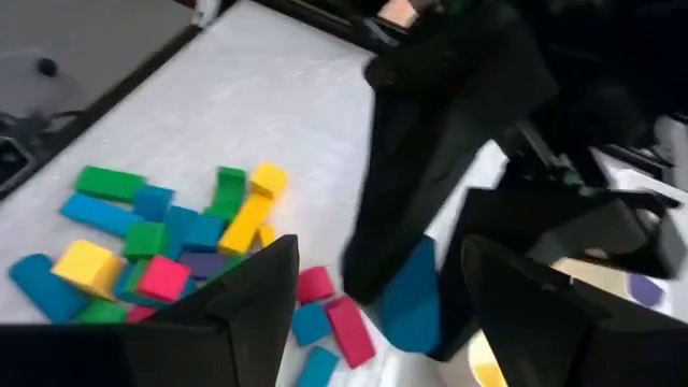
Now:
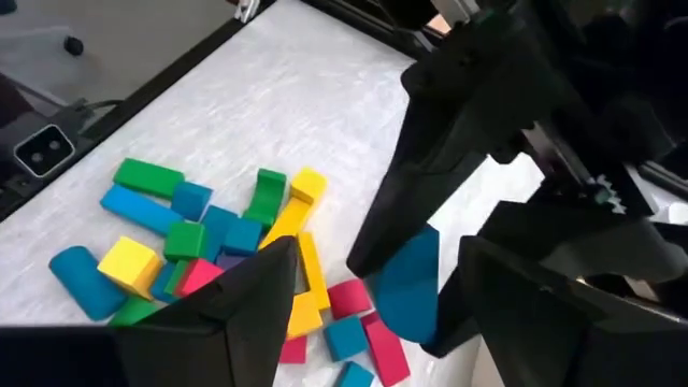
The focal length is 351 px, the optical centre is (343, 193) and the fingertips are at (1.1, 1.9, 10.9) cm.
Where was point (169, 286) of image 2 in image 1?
[128, 285]
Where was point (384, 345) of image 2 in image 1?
[348, 327]
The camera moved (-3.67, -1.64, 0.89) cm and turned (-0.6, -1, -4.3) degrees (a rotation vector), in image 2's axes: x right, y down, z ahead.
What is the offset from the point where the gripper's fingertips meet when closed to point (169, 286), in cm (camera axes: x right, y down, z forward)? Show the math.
In image 1: (128, 285)
Lens distortion: small
Without the rotation = (128, 285) rotated by (0.6, 1, 4.3) degrees = (131, 264)
Disparity in x = 131 − 169 = -38 px
Pixels from centre = 131 − 343 = -212 px
Depth = (focal length × move right − pixels from centre × move ahead) ÷ disparity = (351 × (-3.67) − (-212) × 0.89) ÷ (-38) = (-1288.17 − (-188.68)) ÷ (-38) = -1099.49 ÷ (-38) = 28.9 cm
Right of the camera ≈ -14.5 cm
Down from the camera ≈ 7.7 cm
Offset = (right, down, depth) − fingertips = (-14.5, 7.7, 28.9) − (1.1, 1.9, 10.9) = (-15.6, 5.8, 18.0) cm
Between the fingers? no
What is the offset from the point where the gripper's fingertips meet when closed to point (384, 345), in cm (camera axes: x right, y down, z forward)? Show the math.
In image 1: (348, 327)
Lens distortion: small
Without the rotation = (348, 327) rotated by (0.6, 1, 4.3) degrees = (344, 323)
Disparity in x = 344 − 384 = -40 px
Pixels from centre = 344 − 343 = 1 px
Depth = (focal length × move right − pixels from centre × move ahead) ÷ disparity = (351 × (-3.67) − 1 × 0.89) ÷ (-40) = (-1288.17 − 0.89) ÷ (-40) = -1289.06 ÷ (-40) = 32.2 cm
Right of the camera ≈ 3.7 cm
Down from the camera ≈ 14.1 cm
Offset = (right, down, depth) − fingertips = (3.7, 14.1, 32.2) − (1.1, 1.9, 10.9) = (2.6, 12.2, 21.3) cm
Between the fingers? no
